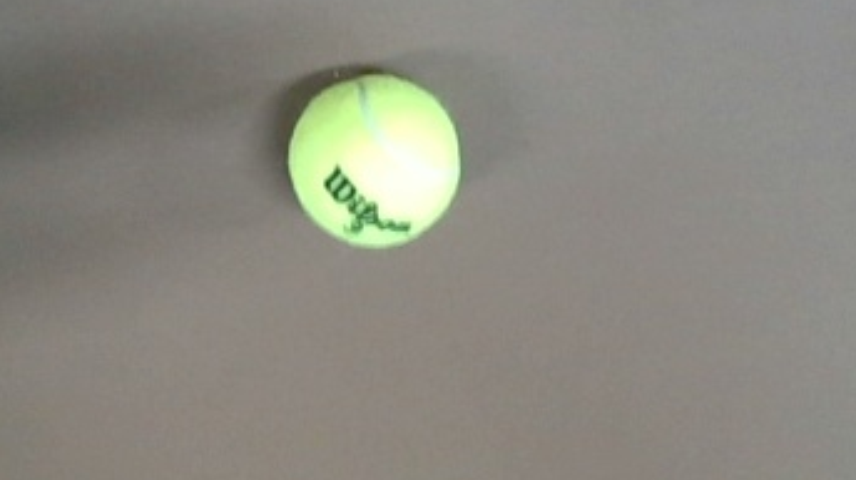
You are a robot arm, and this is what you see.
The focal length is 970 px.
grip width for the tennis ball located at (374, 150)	6.5 cm
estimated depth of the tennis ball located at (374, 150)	35.7 cm
